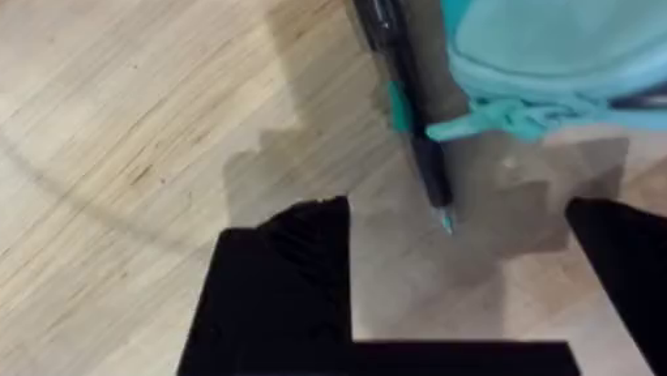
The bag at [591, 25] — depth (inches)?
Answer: 4.7 in
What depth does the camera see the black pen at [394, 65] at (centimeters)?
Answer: 18.7 cm
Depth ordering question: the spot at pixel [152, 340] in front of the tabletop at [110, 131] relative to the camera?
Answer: No
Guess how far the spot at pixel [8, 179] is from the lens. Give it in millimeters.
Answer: 198 mm
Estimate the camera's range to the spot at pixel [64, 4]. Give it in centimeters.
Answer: 17.4 cm
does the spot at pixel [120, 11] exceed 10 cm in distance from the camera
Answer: Yes
